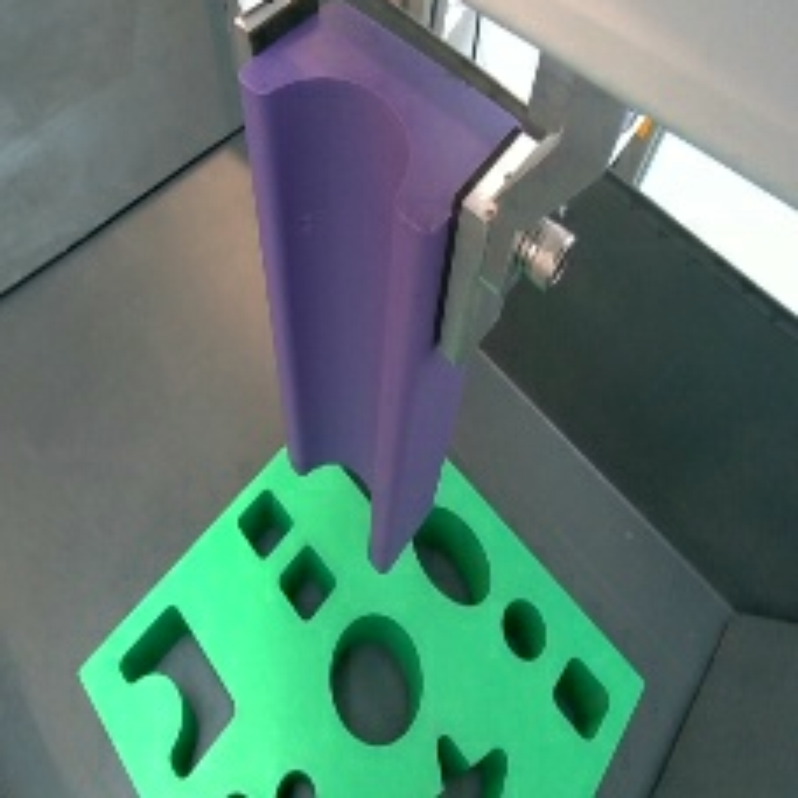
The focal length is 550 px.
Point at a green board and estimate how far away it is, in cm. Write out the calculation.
Position in the image: (502, 673)
Opposite edges: (120, 624), (593, 624)
Size in pixels = 593 - 120 = 473 px
Actual size: about 27.6 cm
Distance = focal length * actual size / size in pixels = 550 * 27.6 / 473 = 32.1 cm
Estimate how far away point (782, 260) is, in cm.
76.5
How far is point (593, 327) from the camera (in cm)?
37.5
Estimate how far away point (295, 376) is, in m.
0.188
